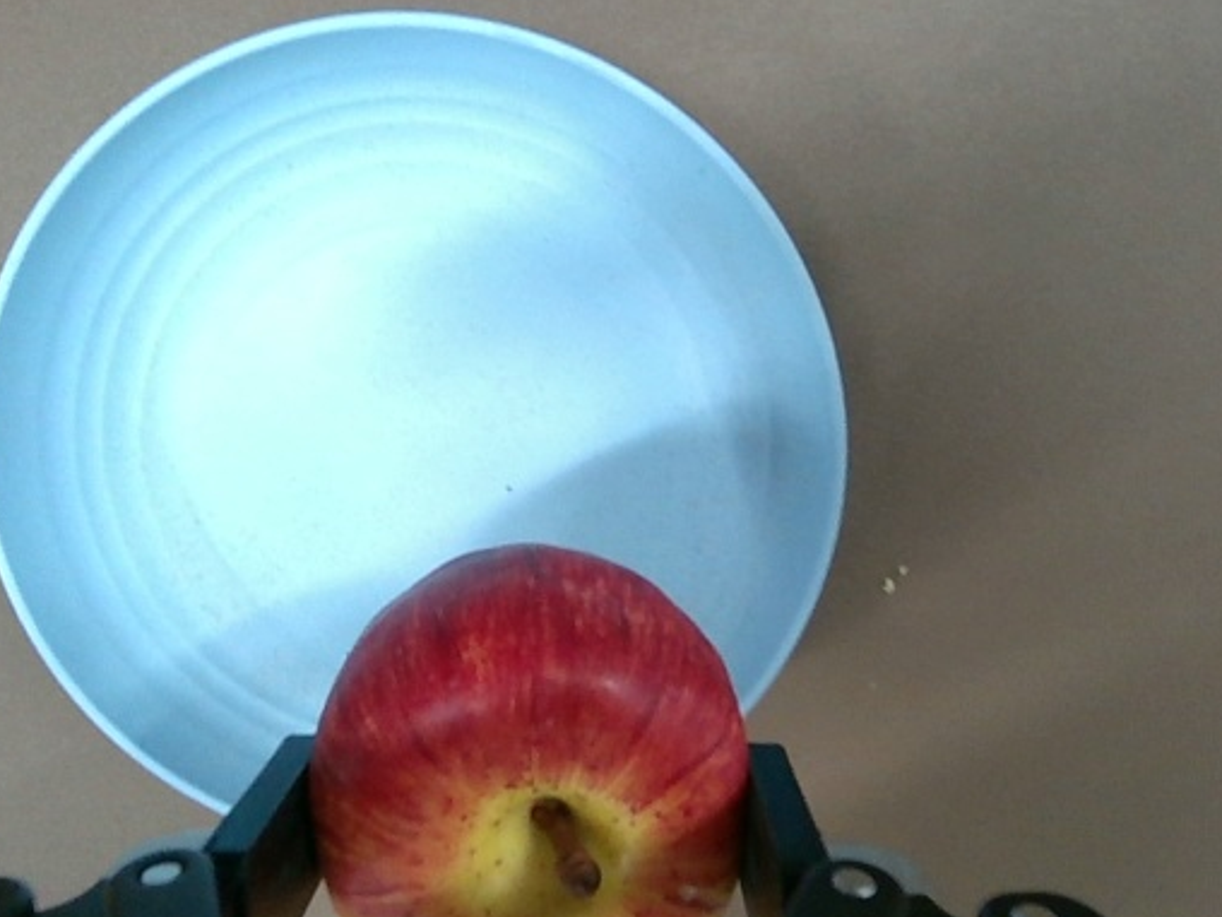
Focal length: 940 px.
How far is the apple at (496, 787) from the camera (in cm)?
13.9
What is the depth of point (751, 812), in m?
0.140
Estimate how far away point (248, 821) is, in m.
0.126
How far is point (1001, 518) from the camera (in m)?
0.255
